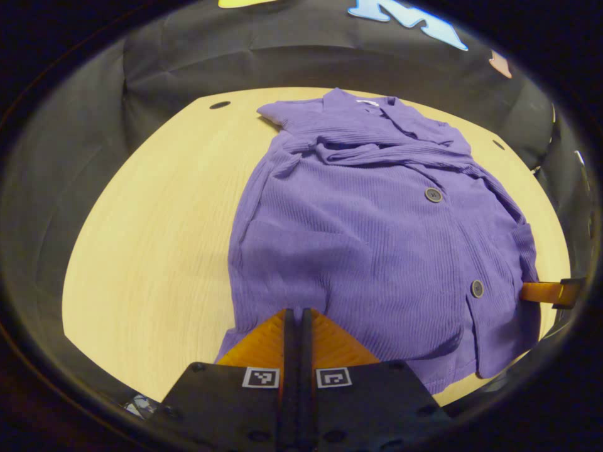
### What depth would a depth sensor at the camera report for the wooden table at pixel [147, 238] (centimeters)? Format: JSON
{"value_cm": 18.1}

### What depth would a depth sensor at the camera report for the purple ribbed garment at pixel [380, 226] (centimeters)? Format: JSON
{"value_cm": 17.4}

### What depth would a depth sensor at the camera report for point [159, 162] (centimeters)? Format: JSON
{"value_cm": 26.4}

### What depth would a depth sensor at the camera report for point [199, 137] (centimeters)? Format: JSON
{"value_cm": 30.3}

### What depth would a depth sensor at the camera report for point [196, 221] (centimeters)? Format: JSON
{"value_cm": 19.4}

